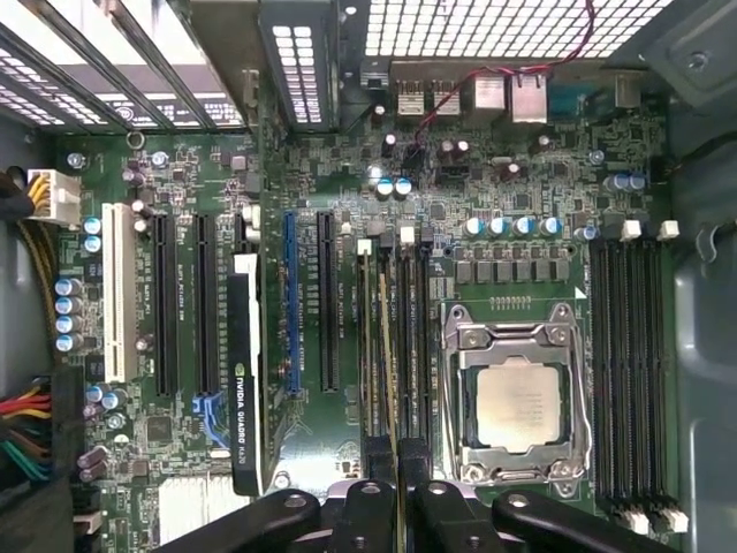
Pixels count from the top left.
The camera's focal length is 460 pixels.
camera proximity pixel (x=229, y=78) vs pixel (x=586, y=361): pixel (x=229, y=78)
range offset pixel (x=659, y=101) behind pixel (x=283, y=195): 0.037 metres
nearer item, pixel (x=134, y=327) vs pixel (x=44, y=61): pixel (x=44, y=61)
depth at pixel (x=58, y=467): 0.205 metres
